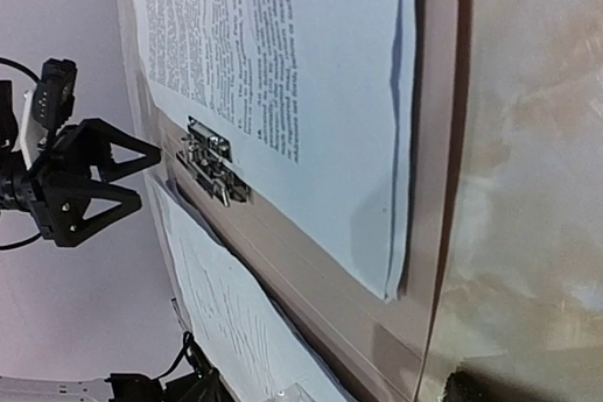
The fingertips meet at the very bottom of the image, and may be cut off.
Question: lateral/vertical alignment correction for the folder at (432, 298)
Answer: 2.5 centimetres right, 2.3 centimetres up

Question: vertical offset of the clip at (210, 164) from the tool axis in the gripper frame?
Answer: 1.0 centimetres up

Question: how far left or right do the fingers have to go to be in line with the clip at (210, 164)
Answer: 6.7 centimetres left

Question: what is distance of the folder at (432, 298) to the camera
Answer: 9.5 centimetres

